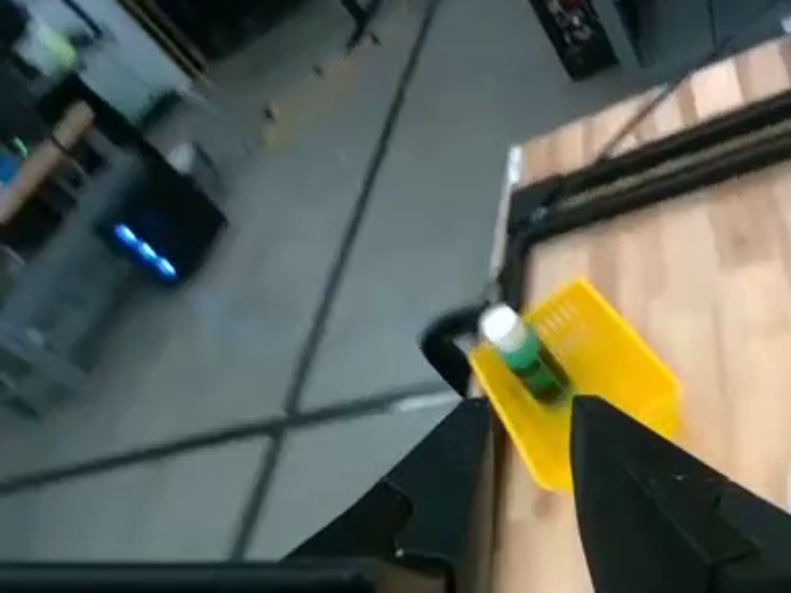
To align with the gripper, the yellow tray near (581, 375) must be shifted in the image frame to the left.
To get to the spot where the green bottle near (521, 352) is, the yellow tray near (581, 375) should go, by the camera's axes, 5.2 cm to the left, 2.1 cm up and 5.1 cm back.
